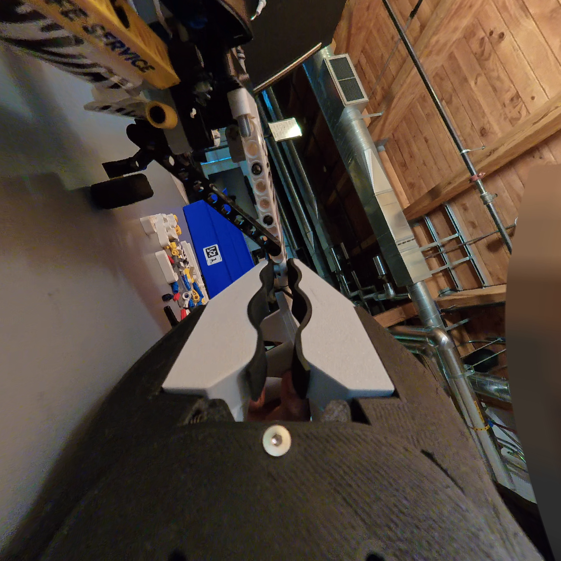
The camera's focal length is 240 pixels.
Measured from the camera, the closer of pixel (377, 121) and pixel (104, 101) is pixel (104, 101).
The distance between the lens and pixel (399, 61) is 2.9m.
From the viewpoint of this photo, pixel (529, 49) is 1.8m away.
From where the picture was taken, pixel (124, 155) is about 0.2m away.
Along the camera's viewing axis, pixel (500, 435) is 2.5m out.
